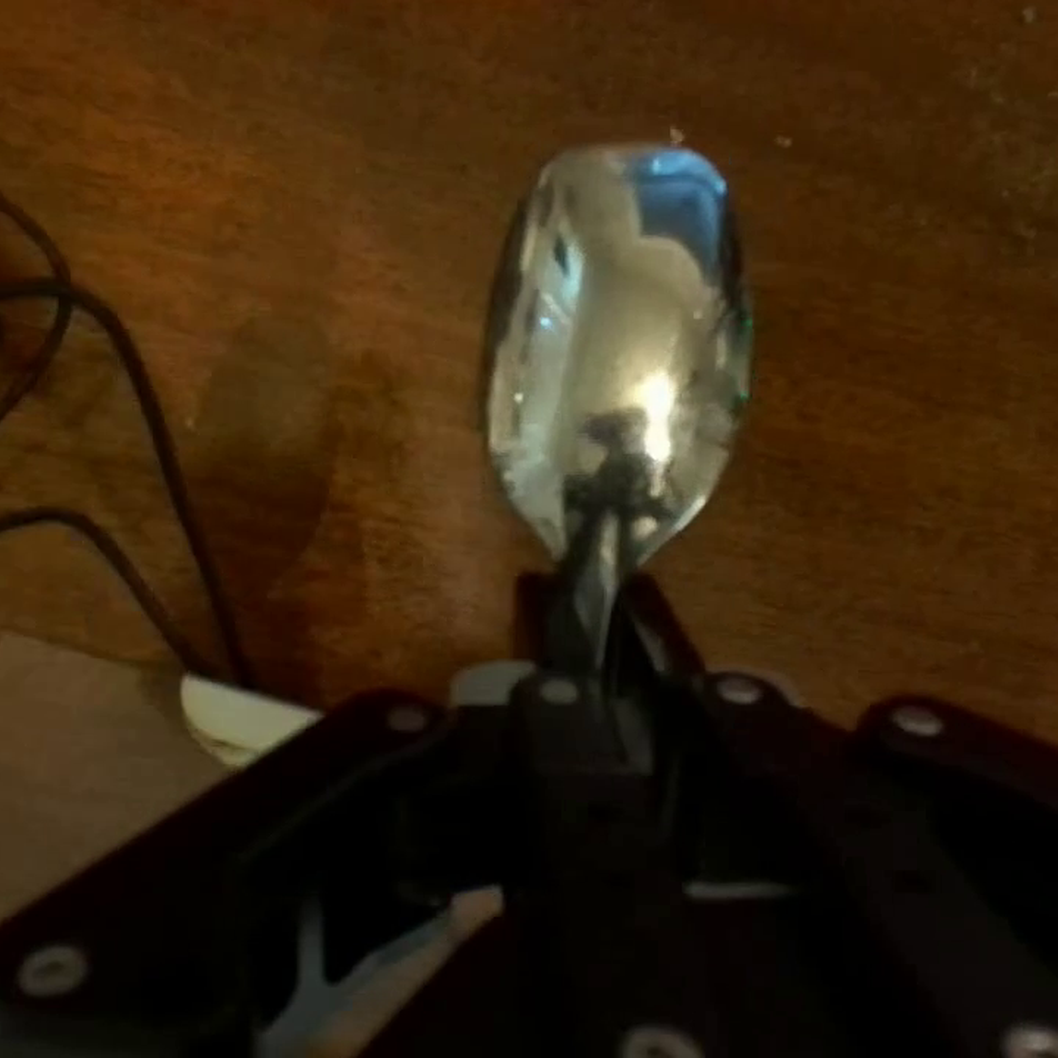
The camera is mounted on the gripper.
A ruler laid along the silver spoon located at (x=622, y=324) would read about 0.067 meters.
In reality, the silver spoon located at (x=622, y=324) is 0.037 meters wide.
The image puts the silver spoon located at (x=622, y=324) at a depth of 0.152 meters.
